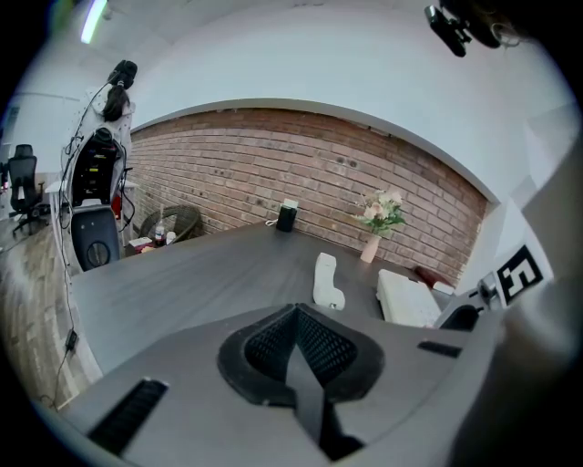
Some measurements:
Measured from the camera, the spot at <384, 238> is 68.4 centimeters away.
In the comparison between the spot at <237, 163> and the spot at <388, 206>, the closer to the camera is the spot at <388, 206>.
Depth comparison of the spot at <209, 248> and the spot at <378, 173>: the farther is the spot at <378, 173>.
In camera coordinates, the spot at <303, 169> has a depth of 71.9 centimeters.
The spot at <383, 202> is at a depth of 45.8 centimeters.
